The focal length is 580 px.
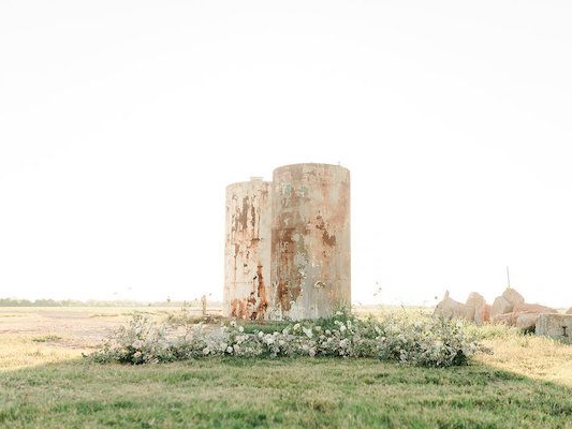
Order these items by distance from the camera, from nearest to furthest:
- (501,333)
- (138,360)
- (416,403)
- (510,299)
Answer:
(416,403) < (138,360) < (501,333) < (510,299)

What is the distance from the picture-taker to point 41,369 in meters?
7.08

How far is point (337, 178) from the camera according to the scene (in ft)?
45.1

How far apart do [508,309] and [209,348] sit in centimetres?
930

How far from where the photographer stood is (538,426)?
447 centimetres

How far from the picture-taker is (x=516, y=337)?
10833 mm

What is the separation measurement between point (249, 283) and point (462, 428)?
39.8 feet

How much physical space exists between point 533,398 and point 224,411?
2882mm

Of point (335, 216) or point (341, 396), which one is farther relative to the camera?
point (335, 216)

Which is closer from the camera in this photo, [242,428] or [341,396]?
[242,428]

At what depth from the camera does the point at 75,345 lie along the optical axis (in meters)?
10.5

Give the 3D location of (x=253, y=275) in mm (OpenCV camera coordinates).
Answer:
(-895, 1691, 16293)

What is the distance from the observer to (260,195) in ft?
54.4

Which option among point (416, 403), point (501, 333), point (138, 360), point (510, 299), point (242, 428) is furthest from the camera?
point (510, 299)

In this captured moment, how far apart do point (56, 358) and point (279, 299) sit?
605cm

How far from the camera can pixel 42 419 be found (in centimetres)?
451

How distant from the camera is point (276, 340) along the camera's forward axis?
8342 mm

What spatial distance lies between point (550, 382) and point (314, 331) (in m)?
4.52

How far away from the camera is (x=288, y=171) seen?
13.8 metres

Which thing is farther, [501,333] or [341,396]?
[501,333]

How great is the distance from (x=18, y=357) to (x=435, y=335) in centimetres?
572

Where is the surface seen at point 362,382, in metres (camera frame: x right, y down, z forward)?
(0.81, 1.78, 6.18)

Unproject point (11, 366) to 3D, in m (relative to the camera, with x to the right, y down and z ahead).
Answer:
(-3.47, 1.92, 7.46)
